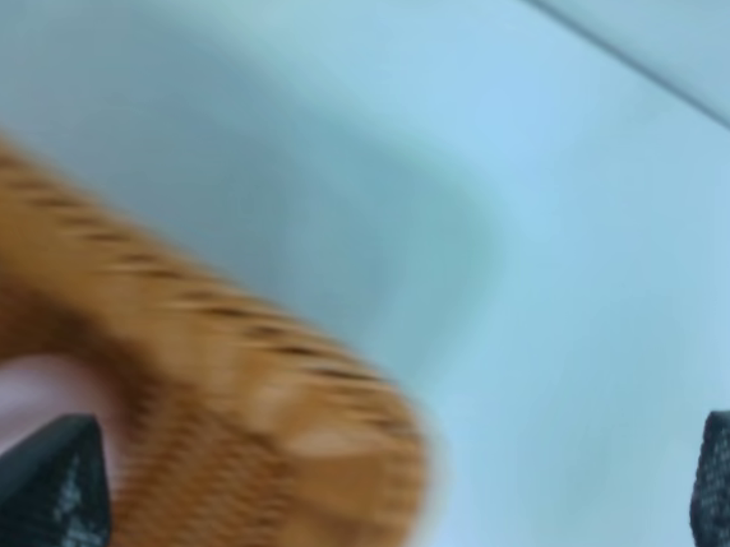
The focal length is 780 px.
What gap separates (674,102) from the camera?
14.14 inches

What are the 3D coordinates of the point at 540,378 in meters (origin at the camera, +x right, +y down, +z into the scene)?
(0.077, 0.046, 0.341)

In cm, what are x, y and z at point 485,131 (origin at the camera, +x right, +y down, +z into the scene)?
(5.4, -6.4, 35.0)

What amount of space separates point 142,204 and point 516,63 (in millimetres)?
178

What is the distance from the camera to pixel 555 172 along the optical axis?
1.150 ft

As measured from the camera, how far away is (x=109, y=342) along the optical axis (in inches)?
12.87

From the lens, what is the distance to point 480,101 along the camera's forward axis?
1.151 feet

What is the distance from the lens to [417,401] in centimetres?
33.7

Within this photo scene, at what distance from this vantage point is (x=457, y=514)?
334 millimetres

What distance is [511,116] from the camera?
0.351 meters

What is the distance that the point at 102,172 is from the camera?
33.7cm

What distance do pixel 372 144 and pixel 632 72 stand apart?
0.126 metres

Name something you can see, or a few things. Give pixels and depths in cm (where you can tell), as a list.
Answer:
- basket (241, 389)
- peach (24, 402): 31.9 cm

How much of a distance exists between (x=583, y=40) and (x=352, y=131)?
11.6 cm

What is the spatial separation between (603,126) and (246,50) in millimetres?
164
